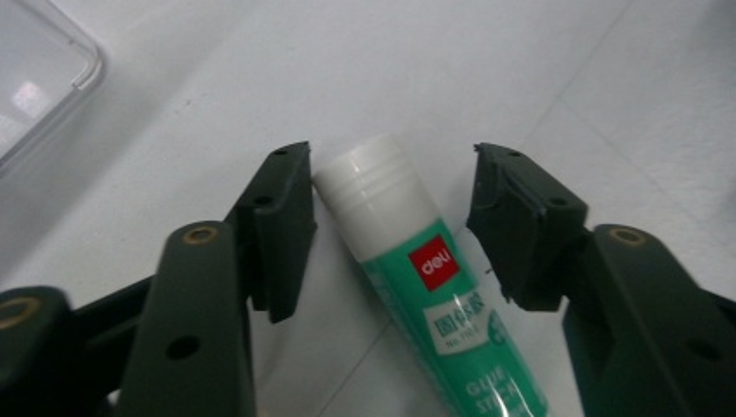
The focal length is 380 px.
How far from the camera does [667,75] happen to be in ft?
0.434

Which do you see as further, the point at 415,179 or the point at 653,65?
the point at 653,65

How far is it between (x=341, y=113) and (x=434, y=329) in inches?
2.58

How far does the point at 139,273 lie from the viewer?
0.100m

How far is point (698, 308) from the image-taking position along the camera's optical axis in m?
0.056

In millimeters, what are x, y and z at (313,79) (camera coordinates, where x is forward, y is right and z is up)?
(111, -16, 38)

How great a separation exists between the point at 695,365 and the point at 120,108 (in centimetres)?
13.1

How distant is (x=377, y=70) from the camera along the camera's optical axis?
0.377 feet

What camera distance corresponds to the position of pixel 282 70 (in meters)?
0.110

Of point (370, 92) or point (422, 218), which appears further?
point (370, 92)

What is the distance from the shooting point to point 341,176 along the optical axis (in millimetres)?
89

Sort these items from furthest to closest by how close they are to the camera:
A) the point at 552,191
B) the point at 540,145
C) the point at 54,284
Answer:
the point at 540,145 > the point at 54,284 > the point at 552,191

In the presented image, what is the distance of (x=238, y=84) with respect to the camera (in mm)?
108

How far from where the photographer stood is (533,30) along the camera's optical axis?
125 mm

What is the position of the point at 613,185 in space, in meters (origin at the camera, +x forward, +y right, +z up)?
(0.125, 0.083, 0.008)

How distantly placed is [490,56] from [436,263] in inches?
2.93

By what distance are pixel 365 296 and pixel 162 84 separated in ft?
0.272
